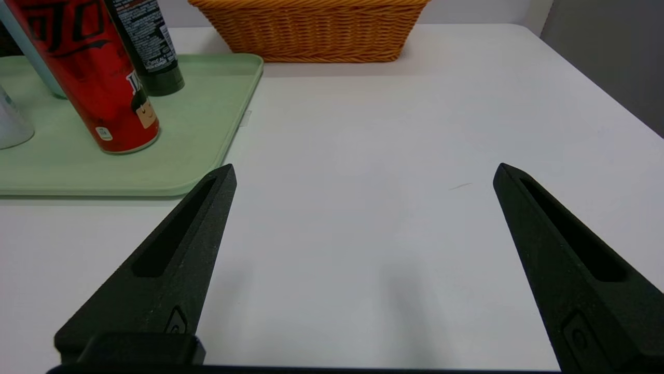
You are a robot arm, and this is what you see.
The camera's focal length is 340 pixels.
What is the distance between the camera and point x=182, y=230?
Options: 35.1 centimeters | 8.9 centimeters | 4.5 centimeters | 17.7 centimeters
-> 8.9 centimeters
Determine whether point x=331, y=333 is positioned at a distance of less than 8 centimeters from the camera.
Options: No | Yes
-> No
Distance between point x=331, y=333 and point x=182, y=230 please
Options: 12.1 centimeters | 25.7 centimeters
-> 12.1 centimeters
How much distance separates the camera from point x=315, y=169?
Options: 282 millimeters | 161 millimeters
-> 282 millimeters
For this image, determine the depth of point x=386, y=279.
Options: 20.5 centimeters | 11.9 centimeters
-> 20.5 centimeters
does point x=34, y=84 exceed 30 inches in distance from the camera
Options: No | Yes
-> No
